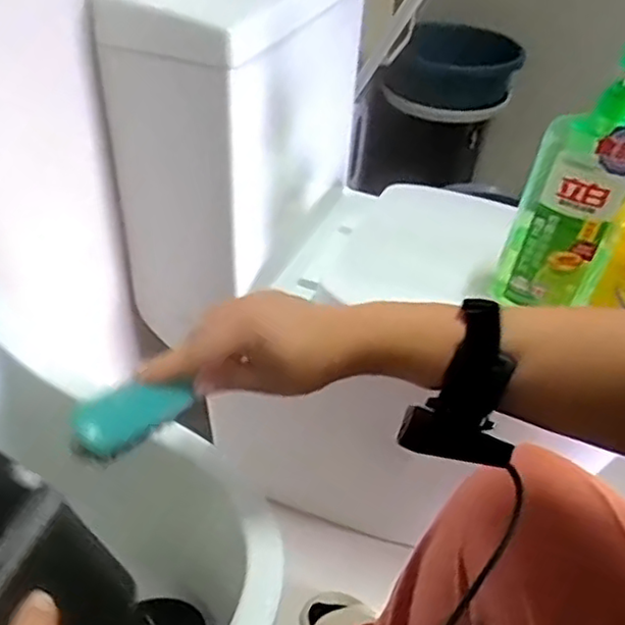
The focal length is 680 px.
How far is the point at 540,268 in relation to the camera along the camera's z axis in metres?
0.766

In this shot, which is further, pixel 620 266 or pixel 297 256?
pixel 297 256

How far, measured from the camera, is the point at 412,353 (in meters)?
0.438

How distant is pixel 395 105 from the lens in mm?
1693

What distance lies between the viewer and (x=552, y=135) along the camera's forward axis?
71.8 cm

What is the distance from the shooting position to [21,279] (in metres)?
0.907

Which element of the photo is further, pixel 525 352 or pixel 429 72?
pixel 429 72

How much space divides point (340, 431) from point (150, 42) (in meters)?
0.563

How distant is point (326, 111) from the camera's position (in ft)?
3.582

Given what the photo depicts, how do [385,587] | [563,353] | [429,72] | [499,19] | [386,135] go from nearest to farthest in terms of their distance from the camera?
[563,353], [385,587], [429,72], [386,135], [499,19]

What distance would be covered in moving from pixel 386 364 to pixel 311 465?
630 millimetres

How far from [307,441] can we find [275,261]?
27.4cm

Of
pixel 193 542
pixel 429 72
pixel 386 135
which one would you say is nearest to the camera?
pixel 193 542

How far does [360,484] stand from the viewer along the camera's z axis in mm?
1031

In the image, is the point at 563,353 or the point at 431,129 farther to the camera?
the point at 431,129

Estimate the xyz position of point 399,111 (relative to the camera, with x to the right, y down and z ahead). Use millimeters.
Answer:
(203, -475, 1705)

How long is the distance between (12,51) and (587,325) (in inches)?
34.29

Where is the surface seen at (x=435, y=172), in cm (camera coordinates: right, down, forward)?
(32.5, -36.7, 189.2)

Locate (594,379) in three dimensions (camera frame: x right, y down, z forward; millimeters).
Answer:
(168, 41, 418)

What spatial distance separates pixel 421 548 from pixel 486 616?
0.133 metres

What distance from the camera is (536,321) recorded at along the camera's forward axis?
0.422 m

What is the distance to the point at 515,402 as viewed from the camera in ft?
1.421

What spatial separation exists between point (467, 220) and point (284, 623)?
2.034 feet
